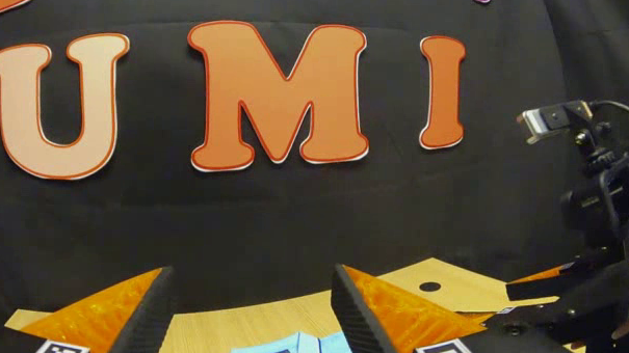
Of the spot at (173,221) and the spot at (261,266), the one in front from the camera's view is the spot at (173,221).
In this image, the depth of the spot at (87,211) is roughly 54 centimeters.
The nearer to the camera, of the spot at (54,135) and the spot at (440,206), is the spot at (54,135).
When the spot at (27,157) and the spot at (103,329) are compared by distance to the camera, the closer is the spot at (103,329).
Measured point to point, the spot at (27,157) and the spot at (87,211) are 18 centimeters apart.
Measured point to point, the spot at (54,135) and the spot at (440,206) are 93 centimeters apart.
